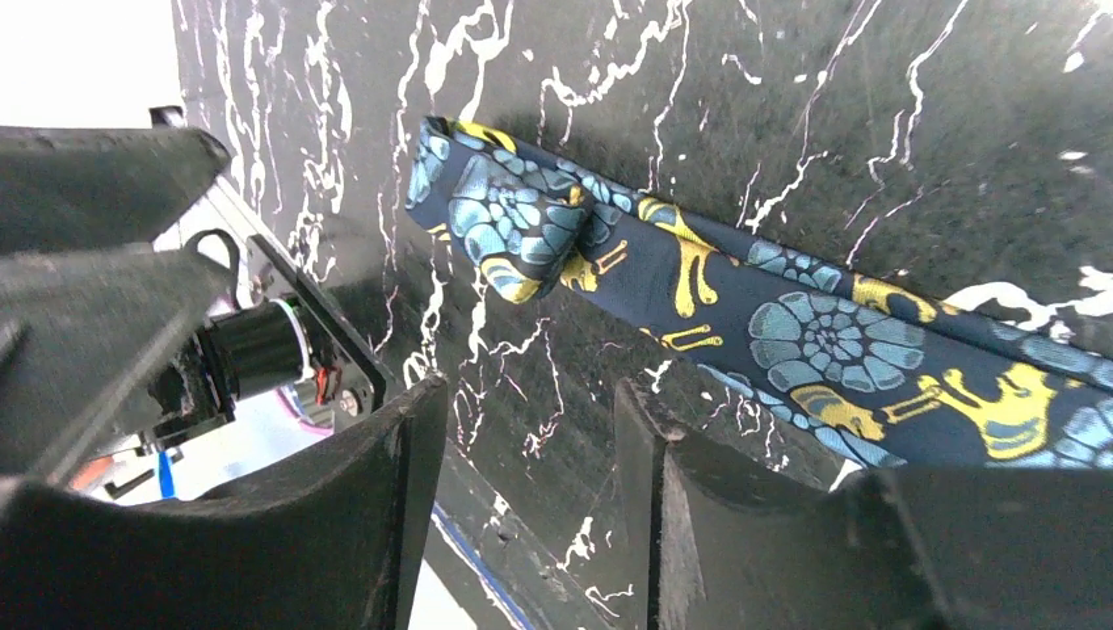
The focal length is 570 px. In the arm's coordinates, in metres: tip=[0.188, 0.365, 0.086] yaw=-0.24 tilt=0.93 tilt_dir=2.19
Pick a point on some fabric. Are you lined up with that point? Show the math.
Fabric: pixel (918, 383)
Where the gripper would land if lowered vertically: (647, 338)
Error right in the picture: about 0.076 m
Error up in the picture: about 0.007 m (measured parallel to the ground, though from here the point appears below the landing spot)
Picture right, in the arm's axes = (cos(yaw), sin(yaw)) = (cos(-0.24), sin(-0.24)) = (0.971, -0.238)
Picture up, in the arm's axes = (-sin(yaw), cos(yaw)) = (0.238, 0.971)
Move = error right * picture right + error up * picture up = 0.076 * (0.971, -0.238) + 0.007 * (0.238, 0.971) = (0.075, -0.011) m
New position = tip + move = (0.188, 0.365) + (0.075, -0.011) = (0.263, 0.354) m
Distance to move = sqrt(0.075^2 + (-0.011)^2) = 0.076 m
Lined up (within 0.02 m)? 0.076 >= 0.02, so no
